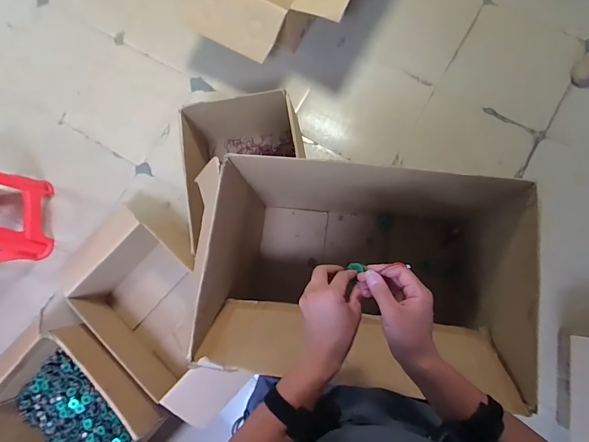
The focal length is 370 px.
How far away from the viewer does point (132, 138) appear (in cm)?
176.3

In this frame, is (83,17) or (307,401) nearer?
(307,401)

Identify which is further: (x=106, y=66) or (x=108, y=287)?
(x=106, y=66)

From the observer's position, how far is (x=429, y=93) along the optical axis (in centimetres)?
167.6

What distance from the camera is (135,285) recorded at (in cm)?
157.5

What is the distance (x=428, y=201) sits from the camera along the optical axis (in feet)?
3.04

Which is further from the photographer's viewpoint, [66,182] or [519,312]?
[66,182]

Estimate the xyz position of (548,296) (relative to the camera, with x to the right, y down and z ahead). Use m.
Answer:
(1.130, 0.334, 1.632)

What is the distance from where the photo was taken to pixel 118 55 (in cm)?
180.6

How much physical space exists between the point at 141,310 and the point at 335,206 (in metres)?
0.98

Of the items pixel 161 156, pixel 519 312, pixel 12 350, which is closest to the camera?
pixel 519 312

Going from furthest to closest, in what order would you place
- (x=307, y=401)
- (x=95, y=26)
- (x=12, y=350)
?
1. (x=95, y=26)
2. (x=12, y=350)
3. (x=307, y=401)

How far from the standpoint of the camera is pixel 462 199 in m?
0.82

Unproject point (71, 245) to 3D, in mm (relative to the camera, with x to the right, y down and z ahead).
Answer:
(-1094, 122, 1804)

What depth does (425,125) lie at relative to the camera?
1695 mm

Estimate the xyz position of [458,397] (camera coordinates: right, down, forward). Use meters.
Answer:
(0.196, 0.211, 0.440)

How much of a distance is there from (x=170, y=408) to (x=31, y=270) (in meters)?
1.05

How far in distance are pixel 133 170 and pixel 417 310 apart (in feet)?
5.32

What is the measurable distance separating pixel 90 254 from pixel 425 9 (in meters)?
1.85

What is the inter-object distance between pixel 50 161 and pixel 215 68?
0.95m

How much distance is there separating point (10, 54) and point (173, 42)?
2.668ft

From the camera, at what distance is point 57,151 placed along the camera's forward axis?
1.84 metres

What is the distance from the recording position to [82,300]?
4.836 feet
